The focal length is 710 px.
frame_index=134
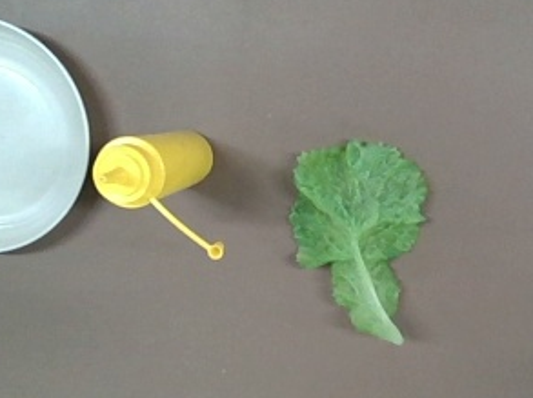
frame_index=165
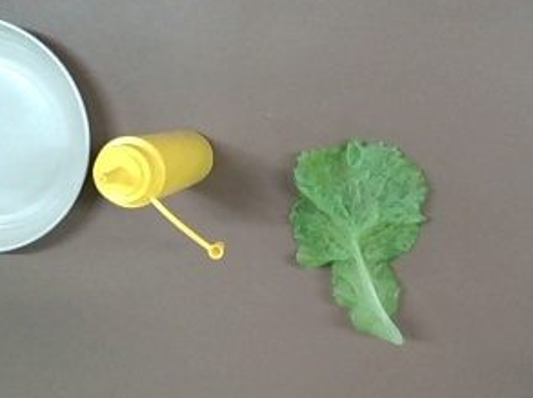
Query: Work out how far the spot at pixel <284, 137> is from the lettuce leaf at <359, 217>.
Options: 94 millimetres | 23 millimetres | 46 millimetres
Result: 94 millimetres
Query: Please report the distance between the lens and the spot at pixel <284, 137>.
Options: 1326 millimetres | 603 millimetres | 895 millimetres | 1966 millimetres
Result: 603 millimetres
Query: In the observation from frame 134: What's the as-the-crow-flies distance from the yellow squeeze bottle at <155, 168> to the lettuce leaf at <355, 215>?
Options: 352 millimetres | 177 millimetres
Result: 177 millimetres
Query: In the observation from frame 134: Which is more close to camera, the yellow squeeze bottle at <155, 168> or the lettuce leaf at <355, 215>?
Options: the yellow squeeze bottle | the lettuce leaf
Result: the yellow squeeze bottle
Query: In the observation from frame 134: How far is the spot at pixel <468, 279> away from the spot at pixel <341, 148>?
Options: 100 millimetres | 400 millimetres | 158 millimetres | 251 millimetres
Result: 158 millimetres
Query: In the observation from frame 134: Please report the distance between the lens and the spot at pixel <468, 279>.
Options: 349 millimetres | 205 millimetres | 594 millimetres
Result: 594 millimetres
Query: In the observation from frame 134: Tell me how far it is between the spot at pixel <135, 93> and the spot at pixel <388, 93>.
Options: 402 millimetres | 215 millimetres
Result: 215 millimetres
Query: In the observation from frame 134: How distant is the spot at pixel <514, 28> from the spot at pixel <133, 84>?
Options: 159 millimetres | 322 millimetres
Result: 322 millimetres
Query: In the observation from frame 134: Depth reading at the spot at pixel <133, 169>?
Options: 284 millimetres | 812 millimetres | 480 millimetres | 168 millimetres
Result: 480 millimetres
